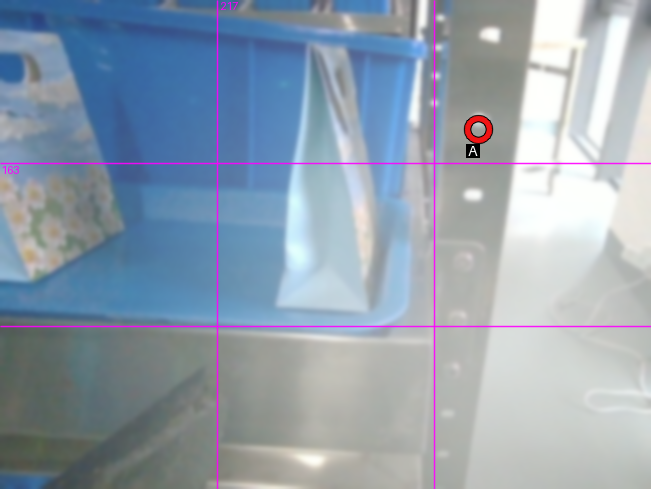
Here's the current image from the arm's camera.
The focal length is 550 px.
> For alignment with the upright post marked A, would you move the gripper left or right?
right
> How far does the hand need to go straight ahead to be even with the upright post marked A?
26.7 cm
